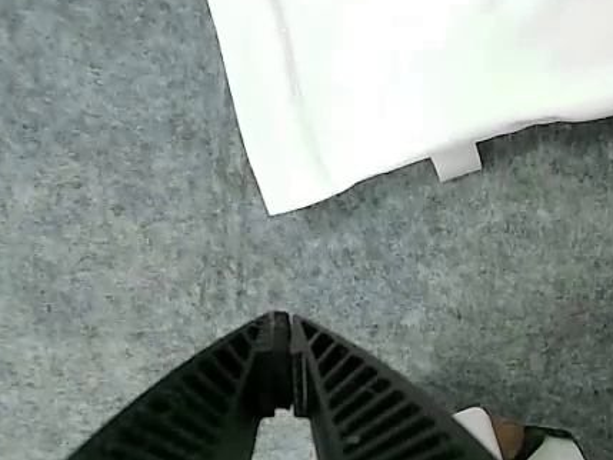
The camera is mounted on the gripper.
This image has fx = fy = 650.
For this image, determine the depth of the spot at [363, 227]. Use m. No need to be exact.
~0.21 meters

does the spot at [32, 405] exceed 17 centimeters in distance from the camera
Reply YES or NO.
YES

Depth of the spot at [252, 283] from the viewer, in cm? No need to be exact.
~22 centimeters

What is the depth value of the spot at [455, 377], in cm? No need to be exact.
~22 centimeters

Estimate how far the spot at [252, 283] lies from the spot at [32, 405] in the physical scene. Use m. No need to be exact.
~0.10 meters

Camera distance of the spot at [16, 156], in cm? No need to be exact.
~22 centimeters

